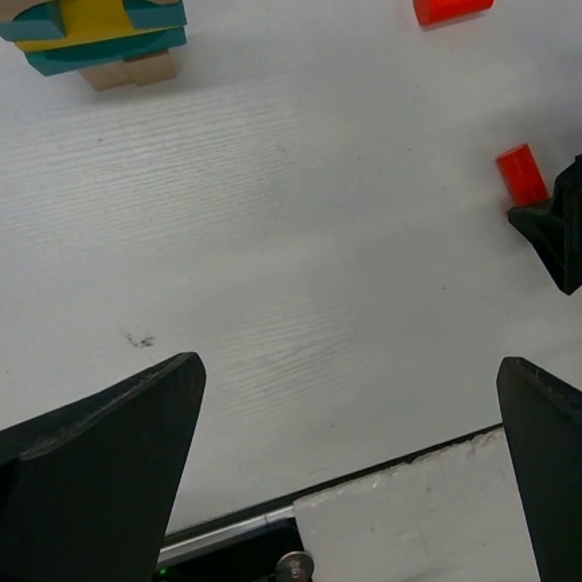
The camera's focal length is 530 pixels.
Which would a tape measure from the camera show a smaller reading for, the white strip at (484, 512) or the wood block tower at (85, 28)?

the wood block tower

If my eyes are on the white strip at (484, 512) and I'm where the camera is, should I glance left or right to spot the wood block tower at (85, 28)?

left

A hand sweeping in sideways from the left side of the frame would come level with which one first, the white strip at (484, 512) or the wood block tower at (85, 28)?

the wood block tower

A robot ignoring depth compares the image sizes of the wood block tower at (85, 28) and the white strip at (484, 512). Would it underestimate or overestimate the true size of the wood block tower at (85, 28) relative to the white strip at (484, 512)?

overestimate

